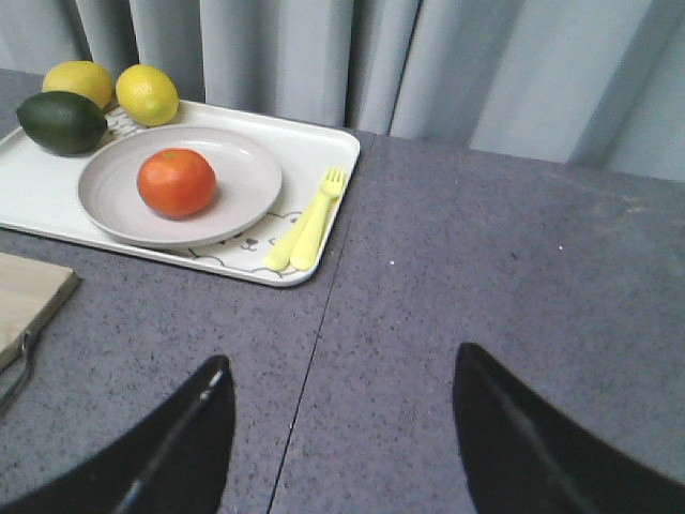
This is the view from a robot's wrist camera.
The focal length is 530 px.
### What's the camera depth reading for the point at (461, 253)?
52.7 cm

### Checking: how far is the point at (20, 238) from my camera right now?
49.3 cm

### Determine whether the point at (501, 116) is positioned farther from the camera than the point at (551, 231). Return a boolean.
true

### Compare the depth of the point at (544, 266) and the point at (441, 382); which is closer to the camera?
the point at (441, 382)

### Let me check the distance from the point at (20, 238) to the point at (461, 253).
41.9 cm

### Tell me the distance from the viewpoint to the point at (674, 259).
54.6 cm

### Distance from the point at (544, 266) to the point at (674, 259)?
14.4 cm

